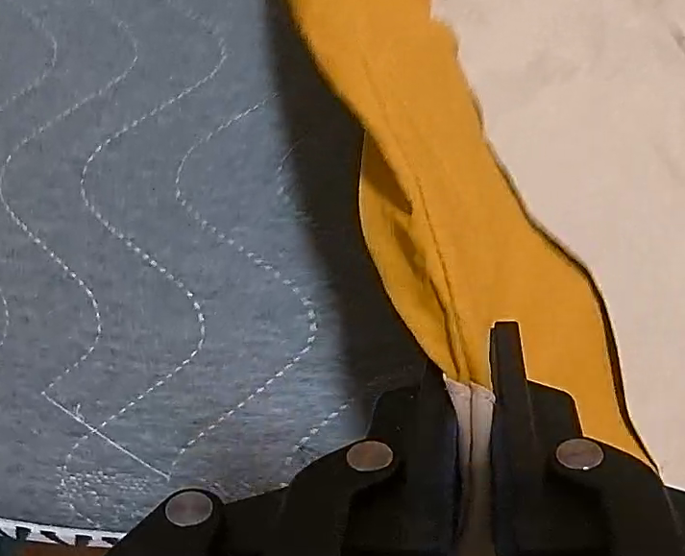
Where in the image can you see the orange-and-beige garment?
(672, 126)

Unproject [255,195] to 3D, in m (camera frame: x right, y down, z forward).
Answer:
(-0.045, -0.040, 0.295)

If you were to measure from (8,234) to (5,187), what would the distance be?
26mm

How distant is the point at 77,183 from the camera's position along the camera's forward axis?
0.287 m

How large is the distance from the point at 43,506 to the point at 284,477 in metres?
0.123

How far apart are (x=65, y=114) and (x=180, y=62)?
0.072 meters

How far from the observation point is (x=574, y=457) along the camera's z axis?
7.3 centimetres

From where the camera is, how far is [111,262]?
280 mm

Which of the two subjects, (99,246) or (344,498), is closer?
(344,498)

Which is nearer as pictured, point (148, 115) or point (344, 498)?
point (344, 498)

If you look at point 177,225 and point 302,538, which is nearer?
point 302,538

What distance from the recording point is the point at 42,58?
0.301 meters

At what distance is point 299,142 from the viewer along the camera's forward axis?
30.4 cm

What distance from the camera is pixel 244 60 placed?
31.3 cm

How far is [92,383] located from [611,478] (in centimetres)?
25.2

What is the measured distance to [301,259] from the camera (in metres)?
0.290

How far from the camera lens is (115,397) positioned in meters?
0.265

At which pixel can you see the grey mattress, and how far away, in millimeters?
(0, 29), 303 millimeters

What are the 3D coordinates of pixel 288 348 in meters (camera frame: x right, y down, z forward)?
(-0.026, 0.033, 0.279)
